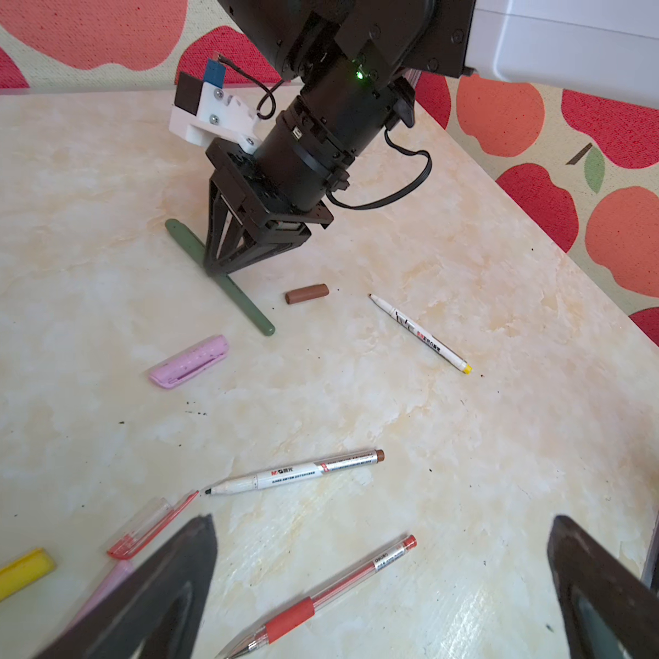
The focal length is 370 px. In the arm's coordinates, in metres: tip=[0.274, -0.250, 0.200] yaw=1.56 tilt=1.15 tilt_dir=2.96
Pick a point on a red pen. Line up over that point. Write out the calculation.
Red pen: at (273, 630)
Spot straight below the gripper: (272, 590)
Error right in the image ≈ 0.003 m
Error up in the image ≈ -0.019 m
Image right, in the arm's axes = (cos(yaw), sin(yaw)) = (cos(1.56), sin(1.56)) = (0.011, 1.000)
Image up, in the arm's axes = (-sin(yaw), cos(yaw)) = (-1.000, 0.011)
Move = error right × image right + error up × image up = 0.003 × (0.011, 1.000) + (-0.019) × (-1.000, 0.011) = (0.019, 0.003) m
Target = tip + move = (0.274, -0.250) + (0.019, 0.003) = (0.293, -0.247) m
Distance to move = √(0.019² + 0.003²) = 0.019 m
Already lined up (within 0.02 m)? 0.019 < 0.02, so yes
